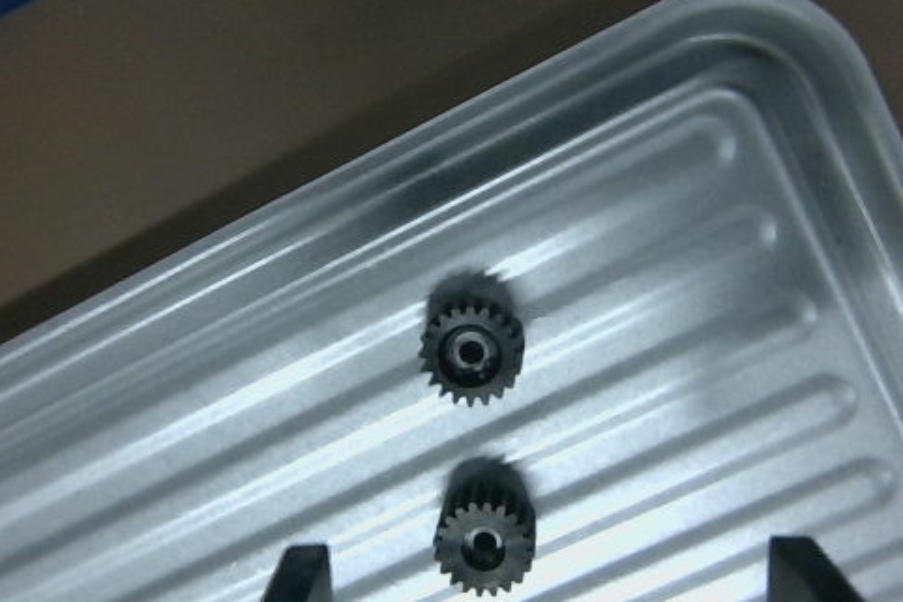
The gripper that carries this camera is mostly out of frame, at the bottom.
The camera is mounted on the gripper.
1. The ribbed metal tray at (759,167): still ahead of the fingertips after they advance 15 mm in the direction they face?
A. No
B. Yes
B. Yes
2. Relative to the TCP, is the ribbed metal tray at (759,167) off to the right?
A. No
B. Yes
B. Yes
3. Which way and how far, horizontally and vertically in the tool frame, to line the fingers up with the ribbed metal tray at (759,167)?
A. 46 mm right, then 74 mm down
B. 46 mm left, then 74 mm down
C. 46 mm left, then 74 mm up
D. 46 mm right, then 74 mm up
D. 46 mm right, then 74 mm up
